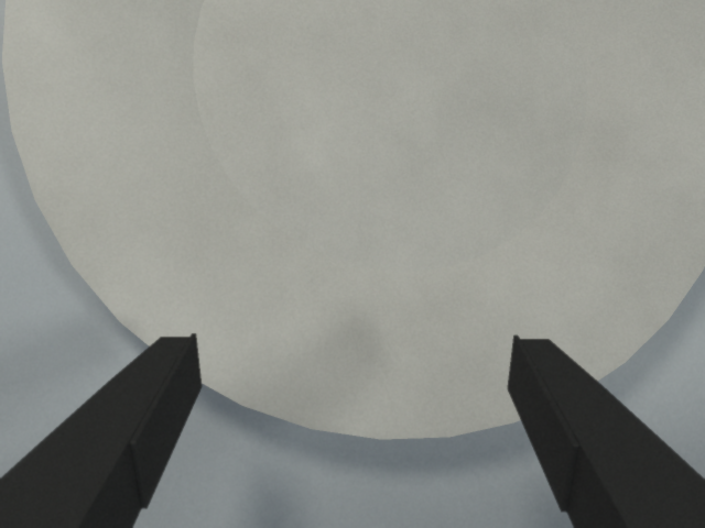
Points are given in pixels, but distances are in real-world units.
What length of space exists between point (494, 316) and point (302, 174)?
7.1 centimetres

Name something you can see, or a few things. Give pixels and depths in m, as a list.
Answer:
- plate (370, 187): 0.173 m

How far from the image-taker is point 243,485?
163 millimetres

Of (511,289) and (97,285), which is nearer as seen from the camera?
(97,285)

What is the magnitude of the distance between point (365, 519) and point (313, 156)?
109mm

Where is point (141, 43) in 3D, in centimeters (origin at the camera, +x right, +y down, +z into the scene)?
(-6.0, -6.3, 16.2)

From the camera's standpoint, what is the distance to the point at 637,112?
0.183 m

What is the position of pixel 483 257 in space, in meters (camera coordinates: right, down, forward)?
(0.040, -0.002, 0.176)

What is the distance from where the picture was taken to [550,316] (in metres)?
0.169

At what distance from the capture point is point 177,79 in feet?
0.545

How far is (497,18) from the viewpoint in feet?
0.607

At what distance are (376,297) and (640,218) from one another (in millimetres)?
87

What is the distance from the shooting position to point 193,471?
16.1 centimetres

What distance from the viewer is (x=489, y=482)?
6.81 inches

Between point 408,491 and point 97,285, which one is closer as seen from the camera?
point 97,285

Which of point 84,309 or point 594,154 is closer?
point 84,309

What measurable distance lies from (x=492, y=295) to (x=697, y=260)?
0.064m

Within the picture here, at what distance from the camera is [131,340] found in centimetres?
16.2
